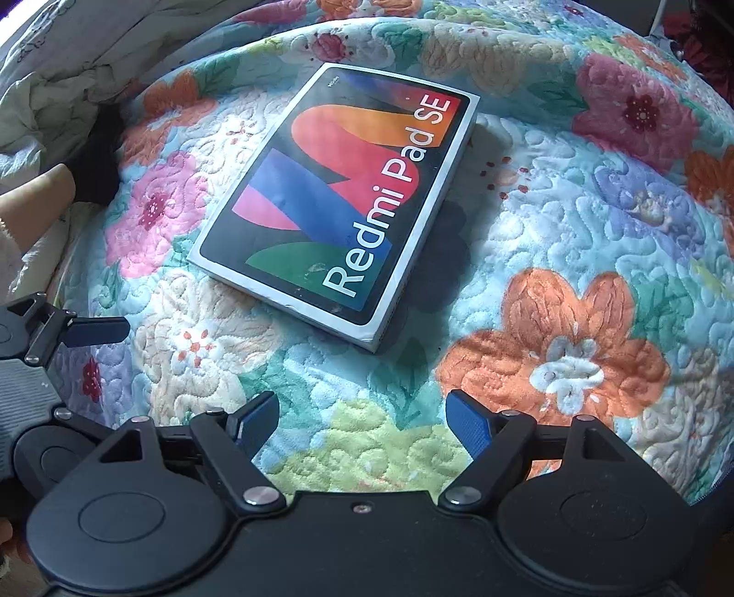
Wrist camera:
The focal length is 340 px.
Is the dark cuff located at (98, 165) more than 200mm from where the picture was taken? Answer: yep
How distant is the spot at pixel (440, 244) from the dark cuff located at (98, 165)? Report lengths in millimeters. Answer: 484mm
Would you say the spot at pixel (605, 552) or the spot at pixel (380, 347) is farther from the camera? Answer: the spot at pixel (380, 347)
